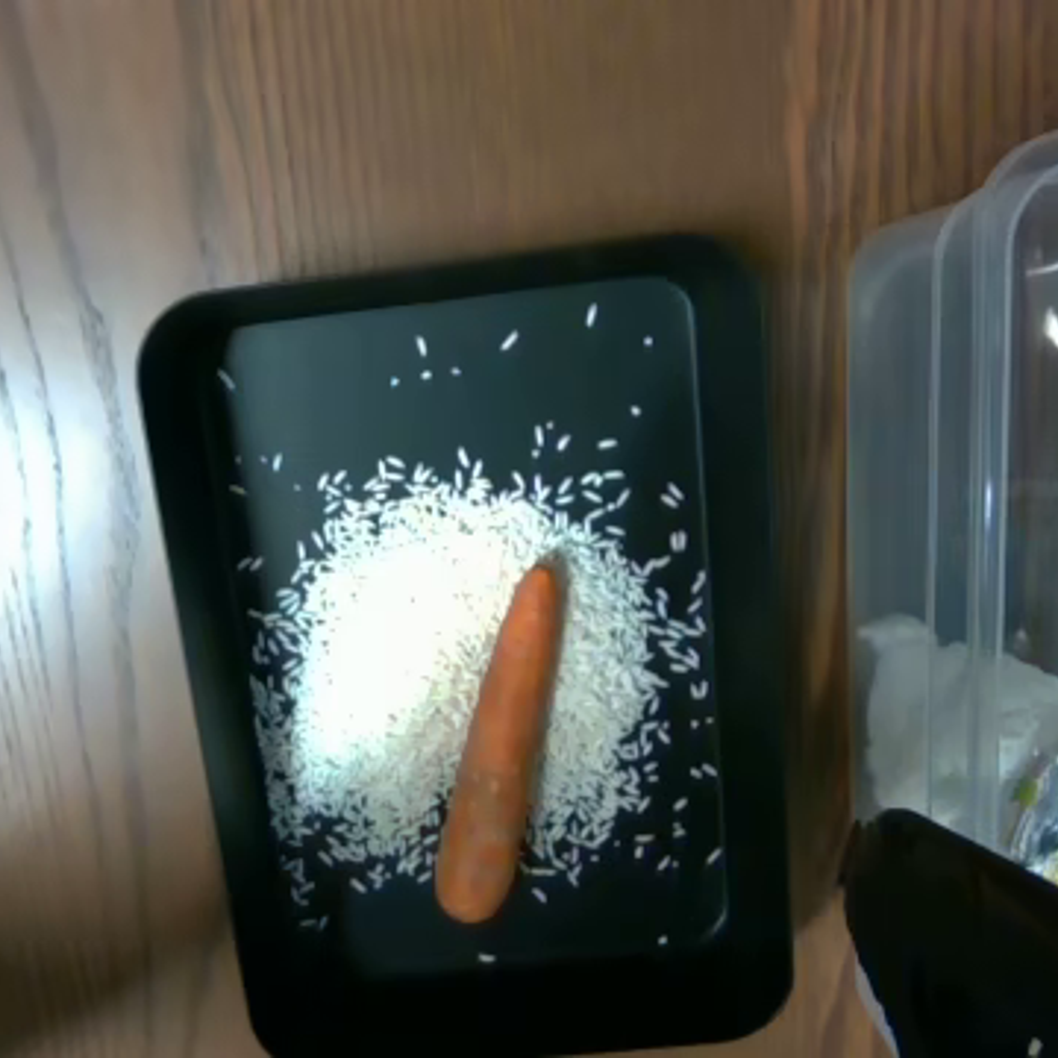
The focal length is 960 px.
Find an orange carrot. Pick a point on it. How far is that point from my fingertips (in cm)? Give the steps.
Where the fingertips would meet: pixel (382, 867), depth ≈ 9.5 cm
Orange carrot: pixel (486, 824), depth ≈ 33.3 cm
Ahead = object depth − fingertip depth = 33.3 − 9.5 = 23.8 cm
Right of the fingertips ≈ 3.4 cm
Down from the fingertips ≈ 6.9 cm
Distance = √(ahead² + right² + down²) = √(23.8² + 3.4² + 6.9²) = 25.0 cm
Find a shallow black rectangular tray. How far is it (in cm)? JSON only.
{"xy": [374, 983], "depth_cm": 37.1}
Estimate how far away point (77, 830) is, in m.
0.367
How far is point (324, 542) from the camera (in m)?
0.337
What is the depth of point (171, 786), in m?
0.362
